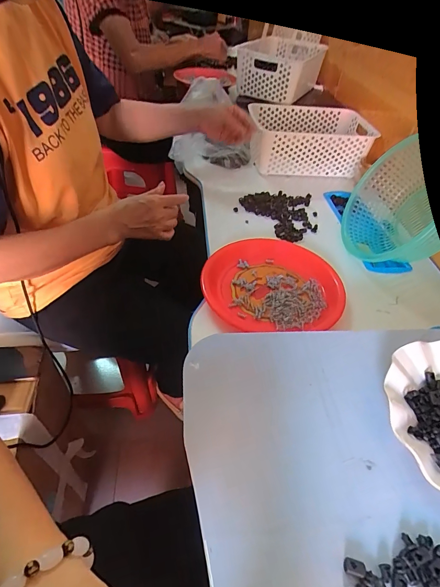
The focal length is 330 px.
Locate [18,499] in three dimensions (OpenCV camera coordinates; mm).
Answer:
(-145, 148, 239)

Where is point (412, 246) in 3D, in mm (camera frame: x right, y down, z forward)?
(309, -75, 537)

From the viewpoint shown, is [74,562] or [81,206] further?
[81,206]

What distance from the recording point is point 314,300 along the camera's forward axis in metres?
0.544

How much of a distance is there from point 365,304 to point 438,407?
0.782 feet

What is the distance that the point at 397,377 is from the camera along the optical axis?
1.174 feet

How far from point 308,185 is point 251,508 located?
75.3cm

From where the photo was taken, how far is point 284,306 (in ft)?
1.725

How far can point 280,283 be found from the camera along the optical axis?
56.2cm

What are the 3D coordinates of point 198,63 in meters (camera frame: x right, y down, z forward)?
(-0.066, -0.712, 1.053)

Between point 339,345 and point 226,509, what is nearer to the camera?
point 226,509

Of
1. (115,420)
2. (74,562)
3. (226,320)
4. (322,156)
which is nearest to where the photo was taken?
(74,562)

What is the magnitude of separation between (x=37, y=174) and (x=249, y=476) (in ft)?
1.749

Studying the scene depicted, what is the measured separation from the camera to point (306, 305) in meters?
0.533

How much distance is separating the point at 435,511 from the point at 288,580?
5.78 inches

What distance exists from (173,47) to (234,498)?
99.5 cm

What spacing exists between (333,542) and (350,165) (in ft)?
2.572

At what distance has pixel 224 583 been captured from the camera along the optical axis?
0.249 meters

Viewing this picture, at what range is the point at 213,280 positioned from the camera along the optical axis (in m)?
0.549

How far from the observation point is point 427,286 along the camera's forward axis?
0.582m

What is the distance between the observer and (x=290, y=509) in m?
0.288

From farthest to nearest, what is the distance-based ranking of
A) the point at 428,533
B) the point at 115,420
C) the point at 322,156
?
1. the point at 115,420
2. the point at 322,156
3. the point at 428,533

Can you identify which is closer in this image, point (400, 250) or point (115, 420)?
point (400, 250)
